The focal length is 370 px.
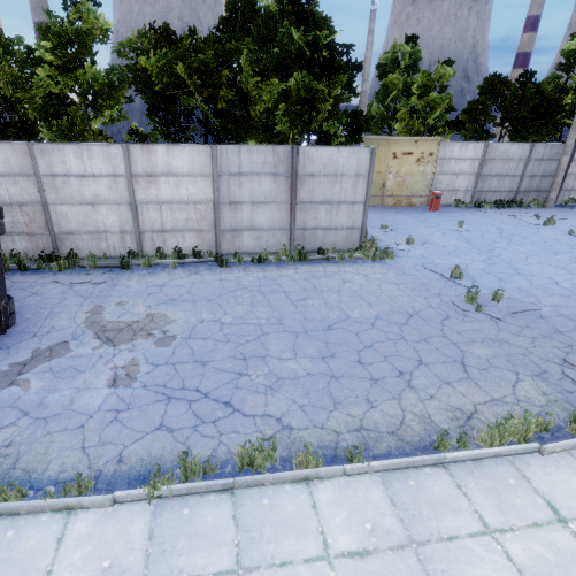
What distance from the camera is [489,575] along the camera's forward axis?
394cm

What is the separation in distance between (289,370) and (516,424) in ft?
12.6

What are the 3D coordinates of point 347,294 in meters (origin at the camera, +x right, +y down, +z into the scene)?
(1.70, 0.23, 10.69)

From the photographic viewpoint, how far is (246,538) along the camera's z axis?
412cm

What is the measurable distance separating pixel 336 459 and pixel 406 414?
5.37 feet

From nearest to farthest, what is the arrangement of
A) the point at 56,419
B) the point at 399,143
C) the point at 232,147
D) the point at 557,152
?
the point at 56,419
the point at 232,147
the point at 399,143
the point at 557,152

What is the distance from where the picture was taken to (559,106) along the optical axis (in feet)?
80.4

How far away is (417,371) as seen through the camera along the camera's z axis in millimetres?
7343

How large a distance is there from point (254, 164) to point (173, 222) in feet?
11.3

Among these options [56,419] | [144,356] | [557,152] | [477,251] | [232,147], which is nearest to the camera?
[56,419]

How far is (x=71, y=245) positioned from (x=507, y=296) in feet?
46.0

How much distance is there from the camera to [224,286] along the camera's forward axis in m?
10.9

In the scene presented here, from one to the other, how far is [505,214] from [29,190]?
76.5ft

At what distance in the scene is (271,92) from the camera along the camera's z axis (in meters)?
14.5

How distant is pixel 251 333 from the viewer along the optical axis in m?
8.42

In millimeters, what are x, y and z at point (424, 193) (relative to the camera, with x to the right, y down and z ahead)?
(8404, -5764, 23489)

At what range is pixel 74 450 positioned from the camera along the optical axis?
514 centimetres

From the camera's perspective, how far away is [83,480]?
4.70 meters

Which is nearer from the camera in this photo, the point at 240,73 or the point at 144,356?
the point at 144,356

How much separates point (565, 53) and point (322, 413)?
3211 cm

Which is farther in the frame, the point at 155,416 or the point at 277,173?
the point at 277,173

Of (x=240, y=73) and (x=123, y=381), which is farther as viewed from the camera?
(x=240, y=73)

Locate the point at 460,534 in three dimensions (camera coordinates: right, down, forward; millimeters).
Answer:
(2041, 2932, 4338)
